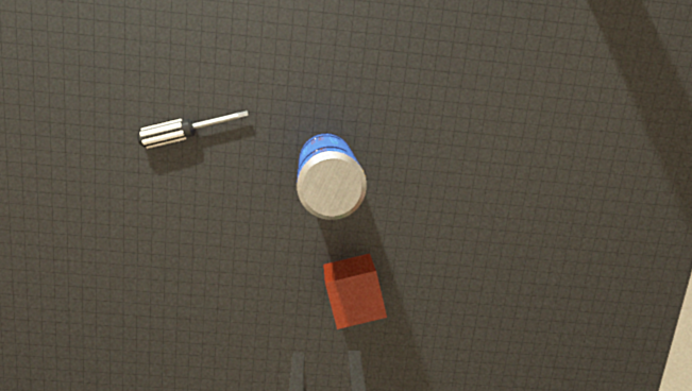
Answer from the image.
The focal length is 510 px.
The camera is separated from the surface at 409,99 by 0.51 metres.
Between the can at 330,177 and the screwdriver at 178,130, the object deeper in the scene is the screwdriver.
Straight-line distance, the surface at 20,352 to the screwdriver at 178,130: 0.31 metres.
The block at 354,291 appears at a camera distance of 0.49 metres.
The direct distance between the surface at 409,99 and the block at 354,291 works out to 0.20 metres.
